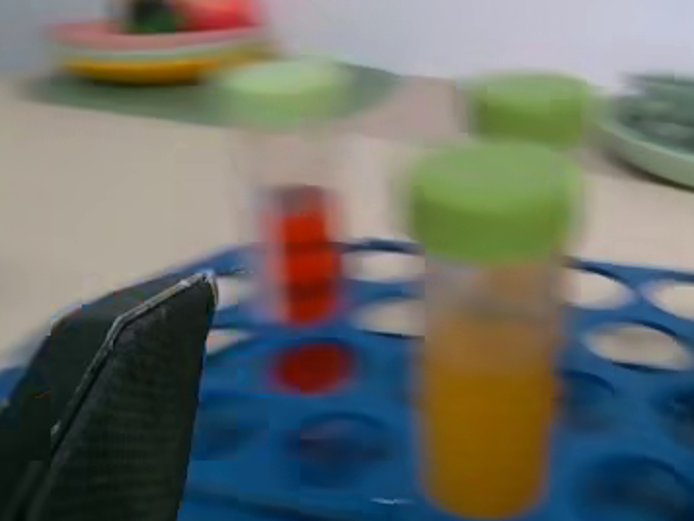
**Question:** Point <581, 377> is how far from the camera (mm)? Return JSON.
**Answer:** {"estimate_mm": 207}

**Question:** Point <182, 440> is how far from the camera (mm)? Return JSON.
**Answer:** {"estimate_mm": 87}

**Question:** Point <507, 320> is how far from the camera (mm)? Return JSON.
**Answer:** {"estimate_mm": 134}

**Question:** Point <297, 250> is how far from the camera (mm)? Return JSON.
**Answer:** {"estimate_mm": 223}

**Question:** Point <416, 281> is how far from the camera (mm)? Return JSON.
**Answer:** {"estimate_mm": 145}

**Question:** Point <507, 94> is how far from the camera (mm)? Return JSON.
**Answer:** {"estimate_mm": 194}

